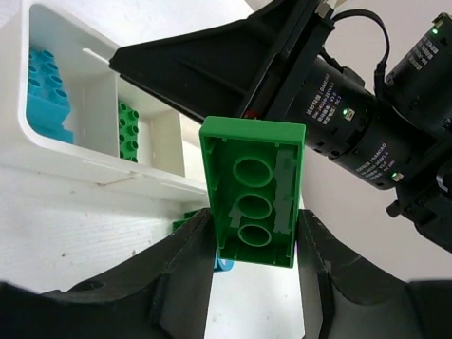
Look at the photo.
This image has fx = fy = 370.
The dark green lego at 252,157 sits 4.1 centimeters from the gripper's fingertips.
